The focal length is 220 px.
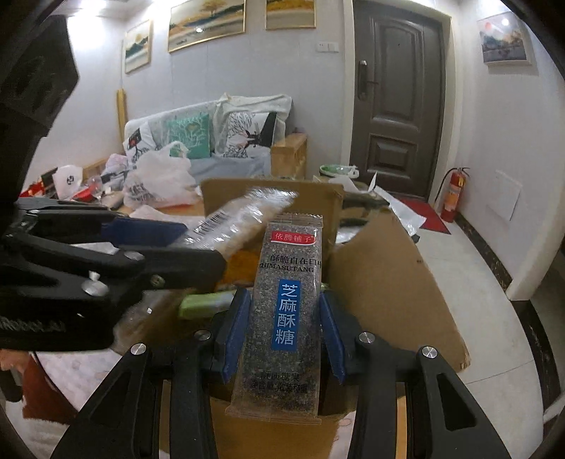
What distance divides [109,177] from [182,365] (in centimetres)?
203.9

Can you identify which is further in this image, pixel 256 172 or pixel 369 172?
pixel 369 172

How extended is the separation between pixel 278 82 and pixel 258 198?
1746mm

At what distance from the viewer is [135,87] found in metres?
1.49

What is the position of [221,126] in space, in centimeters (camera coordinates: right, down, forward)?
(-48.3, -91.9, 153.3)

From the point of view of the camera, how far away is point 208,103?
4.839 feet

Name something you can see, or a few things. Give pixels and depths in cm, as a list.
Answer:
- fire extinguisher (453, 194): 138.2 cm
- box (381, 282): 13.9 cm
- blue label (286, 311): 12.1 cm
- door (399, 98): 143.2 cm

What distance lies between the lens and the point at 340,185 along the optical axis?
180mm

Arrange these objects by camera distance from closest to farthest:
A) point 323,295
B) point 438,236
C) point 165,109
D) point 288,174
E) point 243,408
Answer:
point 243,408 → point 323,295 → point 288,174 → point 438,236 → point 165,109

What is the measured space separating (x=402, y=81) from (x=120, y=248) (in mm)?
2215

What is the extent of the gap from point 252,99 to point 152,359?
1.81 m

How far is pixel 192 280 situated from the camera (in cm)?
9.8

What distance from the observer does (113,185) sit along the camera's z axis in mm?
1254

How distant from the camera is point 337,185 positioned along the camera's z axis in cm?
18.1

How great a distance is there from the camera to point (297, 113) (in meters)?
1.52

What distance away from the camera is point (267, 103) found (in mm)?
1419

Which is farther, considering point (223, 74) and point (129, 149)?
point (129, 149)

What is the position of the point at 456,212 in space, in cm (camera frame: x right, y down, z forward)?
(158.9, -25.8, 149.7)
